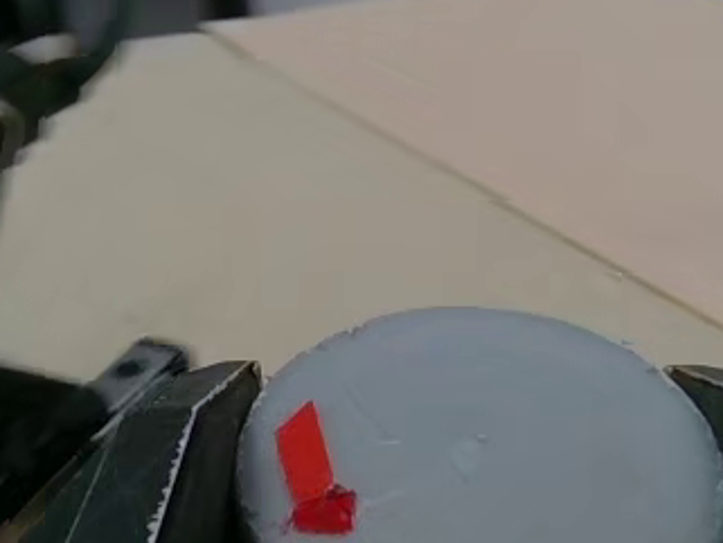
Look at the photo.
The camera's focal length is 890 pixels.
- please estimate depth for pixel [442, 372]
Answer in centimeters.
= 9.1
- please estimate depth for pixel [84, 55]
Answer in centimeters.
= 15.6
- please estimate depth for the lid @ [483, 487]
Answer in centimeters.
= 7.8
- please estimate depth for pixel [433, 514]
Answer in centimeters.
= 7.6
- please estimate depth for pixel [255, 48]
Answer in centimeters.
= 61.9
